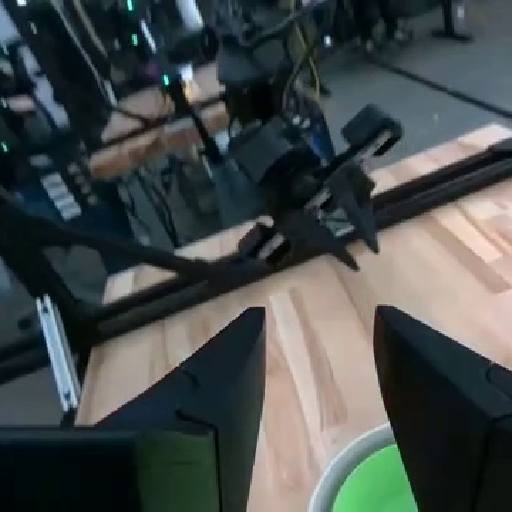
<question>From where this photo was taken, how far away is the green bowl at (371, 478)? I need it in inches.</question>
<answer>From the lens, the green bowl at (371, 478) is about 13.7 inches away.</answer>
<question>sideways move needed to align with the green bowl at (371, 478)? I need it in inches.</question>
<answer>The lateral move that lines the hand up with the green bowl at (371, 478) is 2.1 inches right.</answer>
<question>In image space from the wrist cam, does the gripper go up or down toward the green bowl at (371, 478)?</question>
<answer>Aiming the end effector at the green bowl at (371, 478) requires, in the camera image, a move down.</answer>
